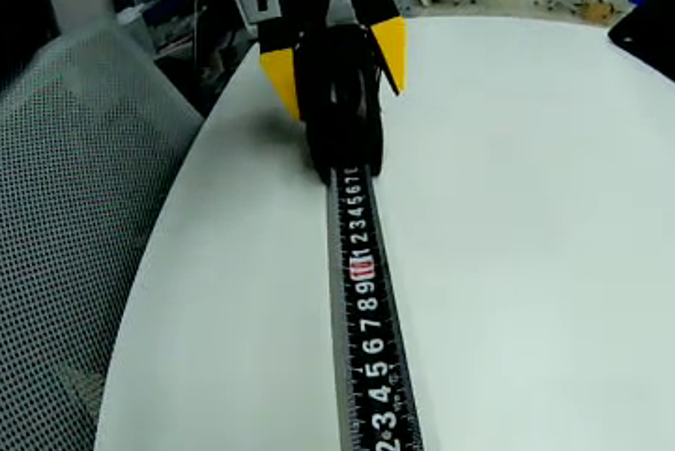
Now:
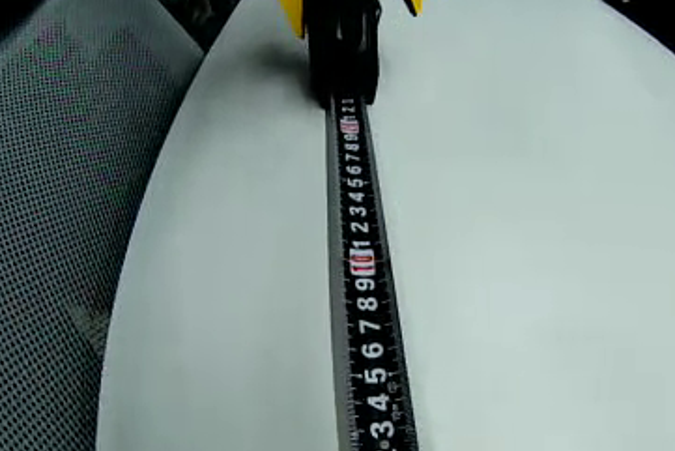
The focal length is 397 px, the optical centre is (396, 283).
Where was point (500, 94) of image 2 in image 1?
[511, 151]
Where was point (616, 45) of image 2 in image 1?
[627, 88]
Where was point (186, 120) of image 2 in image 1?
[182, 188]
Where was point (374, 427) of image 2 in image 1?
moved
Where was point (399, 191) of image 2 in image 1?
[405, 269]
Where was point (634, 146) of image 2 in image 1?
[656, 198]
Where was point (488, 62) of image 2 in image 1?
[498, 117]
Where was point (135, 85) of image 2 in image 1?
[133, 148]
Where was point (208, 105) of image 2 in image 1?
[205, 172]
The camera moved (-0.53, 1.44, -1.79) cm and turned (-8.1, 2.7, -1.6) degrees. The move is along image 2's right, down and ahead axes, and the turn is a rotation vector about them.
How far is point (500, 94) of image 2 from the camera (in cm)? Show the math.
In image 1: (511, 151)
Lens distortion: too large to triangulate
Estimated depth ~ 25.2 cm
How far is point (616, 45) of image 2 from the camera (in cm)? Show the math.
In image 1: (627, 88)
Lens distortion: too large to triangulate
Estimated depth ~ 31.9 cm
